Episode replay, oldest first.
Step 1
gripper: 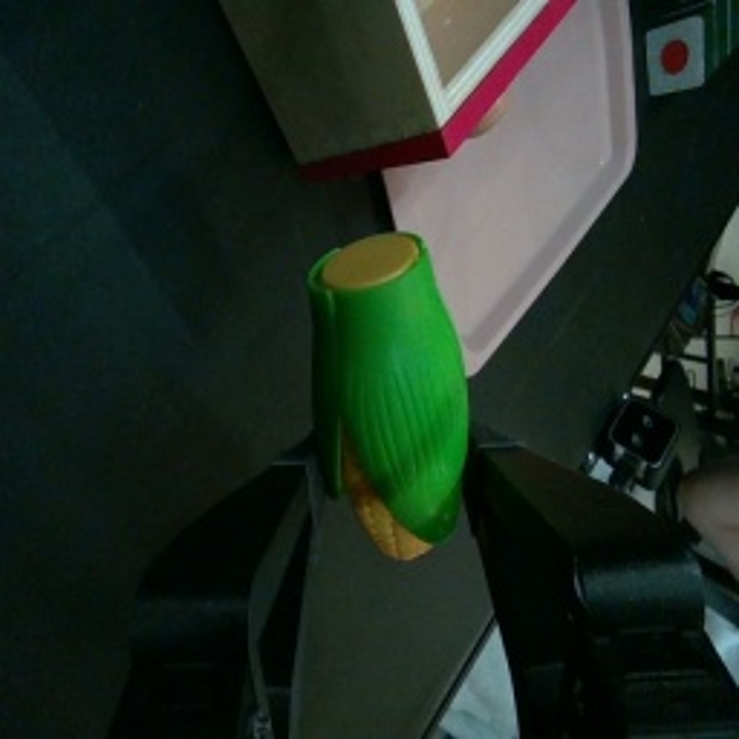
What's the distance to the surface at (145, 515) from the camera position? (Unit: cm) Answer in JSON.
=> {"estimate_cm": 16.0}
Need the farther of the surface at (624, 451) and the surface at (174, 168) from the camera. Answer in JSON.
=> {"estimate": "surface at (624, 451)"}
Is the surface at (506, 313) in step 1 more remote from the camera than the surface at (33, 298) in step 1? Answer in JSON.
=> {"estimate": true}
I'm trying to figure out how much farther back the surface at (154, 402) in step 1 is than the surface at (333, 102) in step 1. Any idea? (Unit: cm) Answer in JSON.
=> {"estimate_cm": 2.4}
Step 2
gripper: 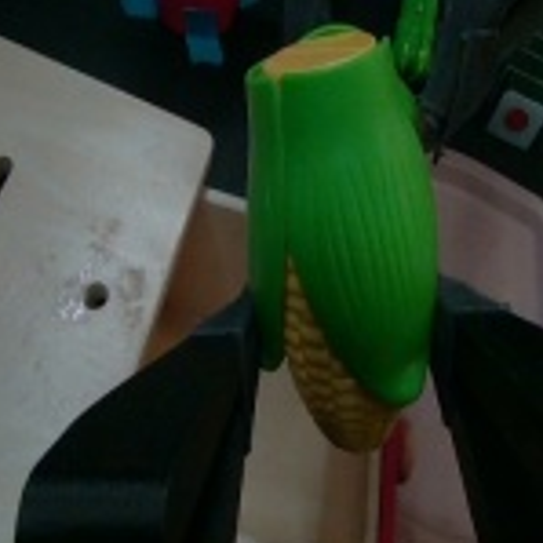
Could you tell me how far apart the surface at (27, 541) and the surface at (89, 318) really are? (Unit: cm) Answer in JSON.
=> {"estimate_cm": 15.7}
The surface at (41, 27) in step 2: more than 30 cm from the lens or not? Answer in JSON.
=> {"estimate": true}
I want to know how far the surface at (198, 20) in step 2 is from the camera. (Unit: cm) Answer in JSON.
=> {"estimate_cm": 40.3}
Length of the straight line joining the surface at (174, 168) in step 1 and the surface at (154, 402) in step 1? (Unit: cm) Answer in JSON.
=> {"estimate_cm": 5.9}
